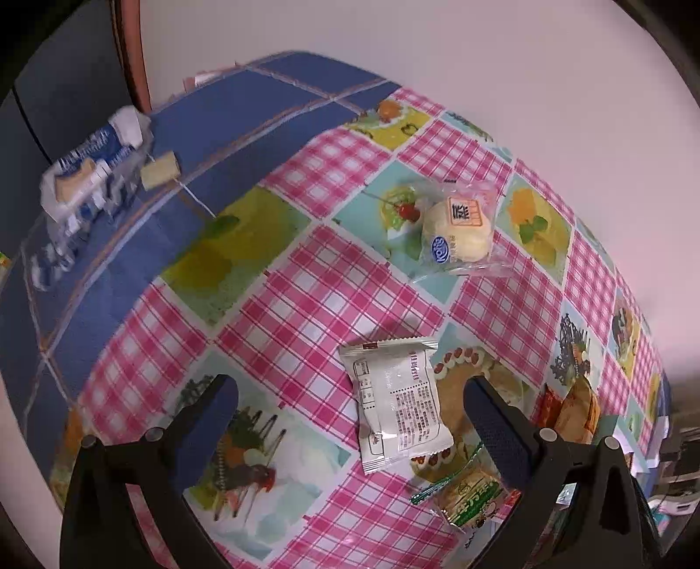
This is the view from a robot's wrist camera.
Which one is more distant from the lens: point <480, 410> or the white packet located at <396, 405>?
The white packet located at <396, 405>, I'd say.
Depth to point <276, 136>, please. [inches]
Roughly 9.2 in from the viewpoint.
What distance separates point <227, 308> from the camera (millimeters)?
170 mm.
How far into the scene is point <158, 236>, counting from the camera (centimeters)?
Point <158, 236> sits about 17.7 cm away.
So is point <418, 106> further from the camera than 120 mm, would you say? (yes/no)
yes
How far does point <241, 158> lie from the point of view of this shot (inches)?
The camera is 8.6 in from point <241, 158>.
